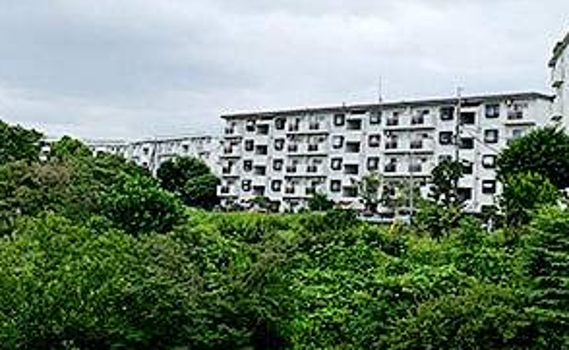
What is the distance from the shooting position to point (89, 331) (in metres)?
8.47

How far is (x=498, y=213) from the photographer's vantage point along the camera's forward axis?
22.1 meters

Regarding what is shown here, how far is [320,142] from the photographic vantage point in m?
63.9

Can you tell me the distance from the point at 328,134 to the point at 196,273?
182 feet

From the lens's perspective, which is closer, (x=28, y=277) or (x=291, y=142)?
(x=28, y=277)

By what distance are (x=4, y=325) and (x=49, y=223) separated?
143 centimetres

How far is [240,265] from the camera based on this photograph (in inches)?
331

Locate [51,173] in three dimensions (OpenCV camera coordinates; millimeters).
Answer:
(-7172, -93, 22583)

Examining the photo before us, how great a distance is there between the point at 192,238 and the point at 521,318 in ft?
14.5

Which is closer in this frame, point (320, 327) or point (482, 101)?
point (320, 327)

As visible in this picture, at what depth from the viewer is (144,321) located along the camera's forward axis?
816 cm

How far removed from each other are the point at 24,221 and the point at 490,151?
4615 cm

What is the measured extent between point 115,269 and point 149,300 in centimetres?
78

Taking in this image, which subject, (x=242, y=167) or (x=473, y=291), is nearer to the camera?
(x=473, y=291)

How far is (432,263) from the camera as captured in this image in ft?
40.2

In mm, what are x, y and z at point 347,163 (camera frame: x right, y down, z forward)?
(5534, -1064, 62009)

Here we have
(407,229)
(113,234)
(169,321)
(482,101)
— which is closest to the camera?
(169,321)

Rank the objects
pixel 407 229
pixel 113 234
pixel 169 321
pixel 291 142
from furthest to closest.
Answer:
pixel 291 142 > pixel 407 229 > pixel 113 234 > pixel 169 321

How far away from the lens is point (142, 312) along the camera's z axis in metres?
8.14

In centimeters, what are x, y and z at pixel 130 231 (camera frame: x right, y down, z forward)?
(-375, 135, 1789)

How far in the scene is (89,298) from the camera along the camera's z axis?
27.8 feet

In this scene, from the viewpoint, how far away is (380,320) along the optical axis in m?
8.84

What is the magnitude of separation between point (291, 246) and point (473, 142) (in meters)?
46.7
